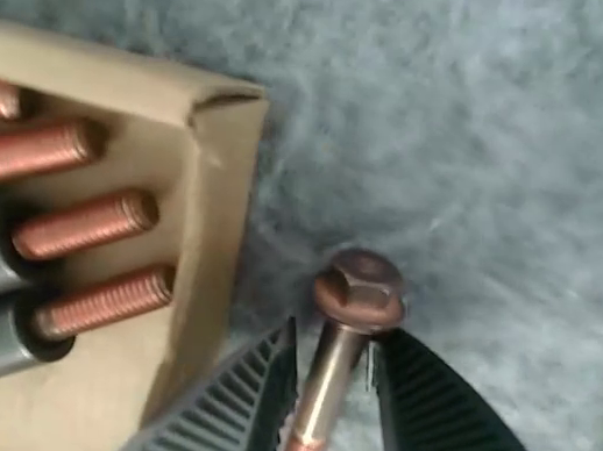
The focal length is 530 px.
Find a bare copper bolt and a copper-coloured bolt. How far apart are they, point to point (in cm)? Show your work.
Bare copper bolt: at (125, 213), depth ~ 11.2 cm
Copper-coloured bolt: at (68, 143), depth ~ 10.8 cm
Offset in the image plane ~ 1.7 cm
Depth offset = 11.2 - 10.8 = 0.4 cm
Total distance = sqrt(offset in the image plane**2 + depth offset**2) = sqrt(1.7**2 + 0.4**2) = 1.7 cm
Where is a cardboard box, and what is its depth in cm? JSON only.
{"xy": [93, 410], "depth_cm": 14.8}
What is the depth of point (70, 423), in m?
0.150
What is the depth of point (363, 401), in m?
0.136
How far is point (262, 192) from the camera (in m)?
0.119
